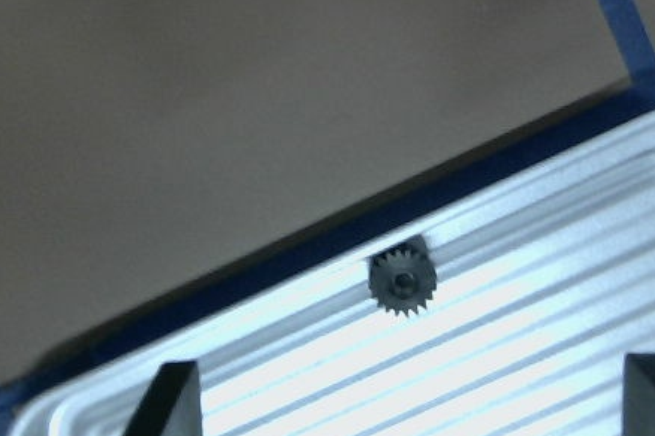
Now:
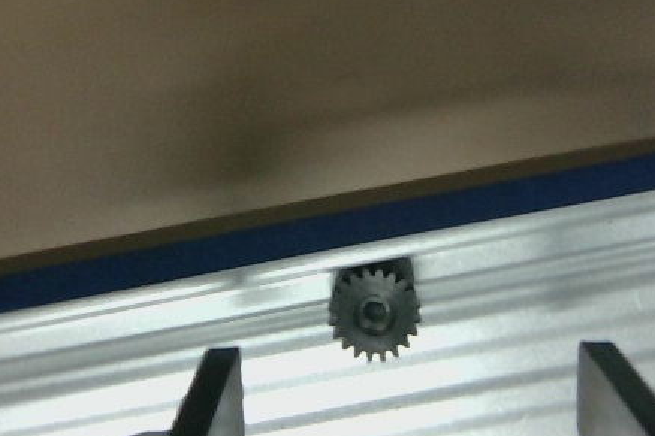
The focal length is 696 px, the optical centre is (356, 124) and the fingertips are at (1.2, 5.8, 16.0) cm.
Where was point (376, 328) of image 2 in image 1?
[406, 292]
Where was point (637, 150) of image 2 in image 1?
[570, 112]
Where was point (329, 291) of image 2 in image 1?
[367, 274]
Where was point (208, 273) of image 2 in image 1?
[277, 283]
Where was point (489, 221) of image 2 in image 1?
[471, 194]
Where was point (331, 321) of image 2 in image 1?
[373, 296]
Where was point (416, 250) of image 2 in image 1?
[423, 228]
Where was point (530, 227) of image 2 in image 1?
[503, 190]
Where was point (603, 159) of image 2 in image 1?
[545, 125]
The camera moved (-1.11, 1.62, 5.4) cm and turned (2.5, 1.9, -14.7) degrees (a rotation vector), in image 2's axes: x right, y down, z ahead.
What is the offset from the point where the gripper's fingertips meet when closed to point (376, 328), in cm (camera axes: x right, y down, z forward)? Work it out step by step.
Match in image 1: (406, 292)
Lens distortion: small
Without the rotation = (406, 292) rotated by (-2.5, -1.9, 14.7) degrees = (335, 328)
Disparity in x = 335 − 376 = -41 px
Pixels from centre = 335 − 356 = -21 px
Depth = (focal length × move right − pixels from centre × move ahead) / disparity = (696 × (-1.11) − (-21) × 5.4) / (-41) = (-772.56 − (-113.4)) / (-41) = -659.16 / (-41) = 16.1 cm
Right of the camera = (x − centre x) × depth / focal length = (376 − 356) × 16.1 / 696 = 0.5 cm
Down from the camera = (y − centre y) × depth / focal length = (328 − 124) × 16.1 / 696 = 4.7 cm
From the fingertips = (right, down, depth) − fingertips = (0.5, 4.7, 16.1) − (1.2, 5.8, 16.0) = (-0.7, -1.1, 0.1) cm
Is that point where the fingertips would close? maybe
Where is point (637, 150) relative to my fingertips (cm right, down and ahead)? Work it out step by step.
Match in image 1: (570, 112)
Lens distortion: small
Without the rotation = (570, 112) rotated by (-2.5, -1.9, 14.7) degrees = (538, 193)
Disparity in x = 538 − 637 = -99 px
Pixels from centre = 538 − 356 = 182 px
Depth = (focal length × move right − pixels from centre × move ahead) / disparity = (696 × (-1.11) − 182 × 5.4) / (-99) = (-772.56 − 982.8) / (-99) = -1755.36 / (-99) = 17.7 cm
Right of the camera = (x − centre x) × depth / focal length = (637 − 356) × 17.7 / 696 = 7.1 cm
Down from the camera = (y − centre y) × depth / focal length = (150 − 124) × 17.7 / 696 = 0.7 cm
From the fingertips = (right, down, depth) − fingertips = (7.1, 0.7, 17.7) − (1.2, 5.8, 16.0) = (5.9, -5.1, 1.7) cm
Is that point where the fingertips would close? no
